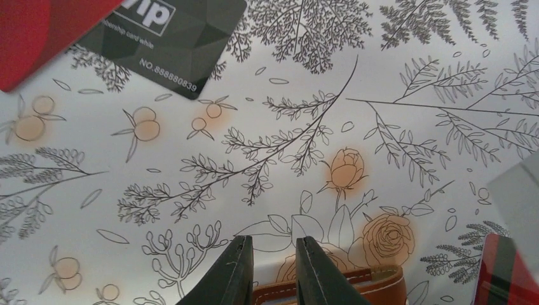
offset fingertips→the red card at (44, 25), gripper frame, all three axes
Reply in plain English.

0.100 meters left, 0.071 meters up and 0.056 meters forward from the fingertips.

